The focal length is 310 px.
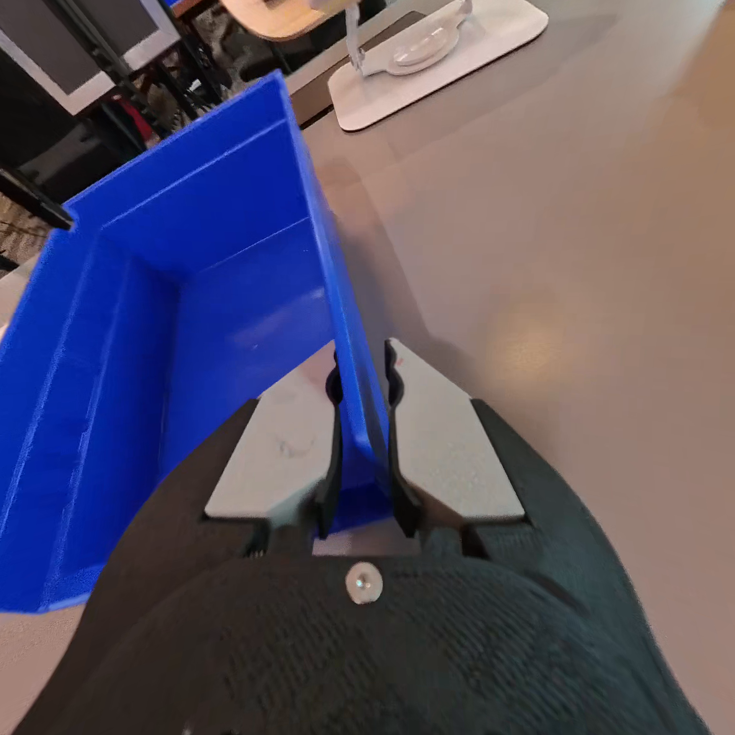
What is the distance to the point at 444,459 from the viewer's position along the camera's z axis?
7.5cm

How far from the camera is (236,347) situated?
262mm

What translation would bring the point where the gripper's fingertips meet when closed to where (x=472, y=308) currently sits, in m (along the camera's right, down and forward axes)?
(0.071, -0.025, 0.053)

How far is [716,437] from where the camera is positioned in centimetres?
13.8

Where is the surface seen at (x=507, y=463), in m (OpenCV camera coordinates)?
(0.034, 0.023, 0.075)

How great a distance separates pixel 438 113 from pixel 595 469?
0.343m

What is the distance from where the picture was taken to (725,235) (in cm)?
17.0

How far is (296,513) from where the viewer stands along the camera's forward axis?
6.7 centimetres

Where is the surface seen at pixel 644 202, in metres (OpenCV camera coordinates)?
(0.175, -0.104, 0.195)

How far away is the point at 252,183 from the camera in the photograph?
0.262m

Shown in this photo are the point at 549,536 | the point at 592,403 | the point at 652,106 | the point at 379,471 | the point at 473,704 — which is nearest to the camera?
the point at 473,704

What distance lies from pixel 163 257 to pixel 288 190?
0.451ft

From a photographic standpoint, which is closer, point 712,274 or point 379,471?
point 379,471

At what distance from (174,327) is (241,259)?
0.092 meters

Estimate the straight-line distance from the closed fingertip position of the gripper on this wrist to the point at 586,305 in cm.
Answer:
13.4

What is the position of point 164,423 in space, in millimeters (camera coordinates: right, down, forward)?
(-165, 46, 251)

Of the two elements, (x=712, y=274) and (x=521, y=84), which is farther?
(x=521, y=84)

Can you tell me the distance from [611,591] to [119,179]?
348 millimetres

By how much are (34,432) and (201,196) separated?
0.679ft

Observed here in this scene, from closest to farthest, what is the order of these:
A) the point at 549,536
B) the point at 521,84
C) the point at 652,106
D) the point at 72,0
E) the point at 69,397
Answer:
1. the point at 549,536
2. the point at 69,397
3. the point at 652,106
4. the point at 521,84
5. the point at 72,0

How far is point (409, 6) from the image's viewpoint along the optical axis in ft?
1.412

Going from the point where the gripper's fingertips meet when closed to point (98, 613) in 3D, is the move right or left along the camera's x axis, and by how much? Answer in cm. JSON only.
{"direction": "left", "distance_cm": 4.3}

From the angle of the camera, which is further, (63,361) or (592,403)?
(63,361)

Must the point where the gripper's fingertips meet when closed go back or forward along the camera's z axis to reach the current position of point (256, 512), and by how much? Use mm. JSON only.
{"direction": "back", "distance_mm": 89}

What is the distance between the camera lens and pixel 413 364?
0.111m

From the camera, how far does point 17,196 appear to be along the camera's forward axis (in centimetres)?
190.1

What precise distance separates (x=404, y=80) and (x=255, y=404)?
427mm
